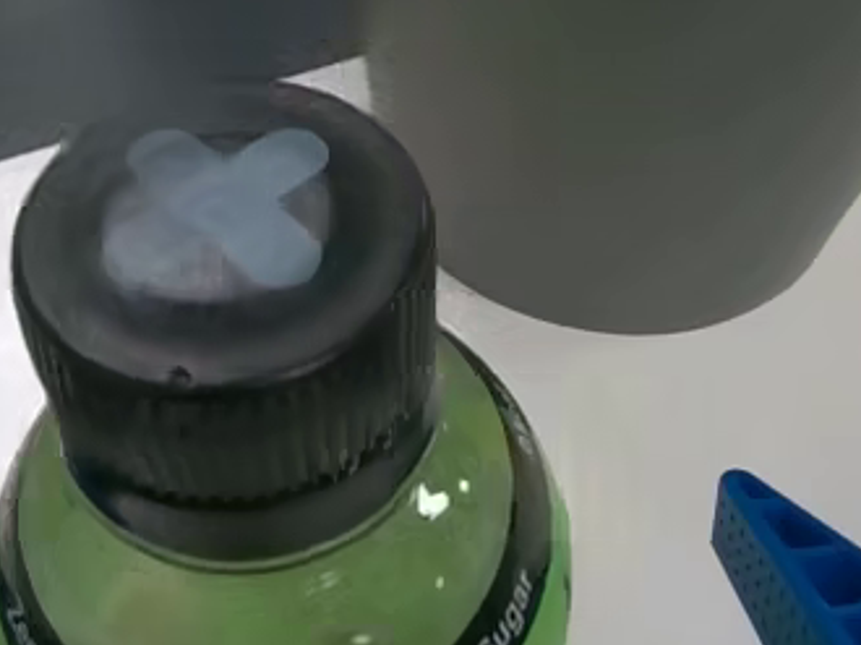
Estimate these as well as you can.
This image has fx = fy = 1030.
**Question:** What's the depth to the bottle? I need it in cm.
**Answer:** Looks like 8.3 cm.

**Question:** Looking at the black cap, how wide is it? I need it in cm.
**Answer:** Roughly 2.9 cm.

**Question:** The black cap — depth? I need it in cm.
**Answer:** The black cap sits about 6.6 cm away.

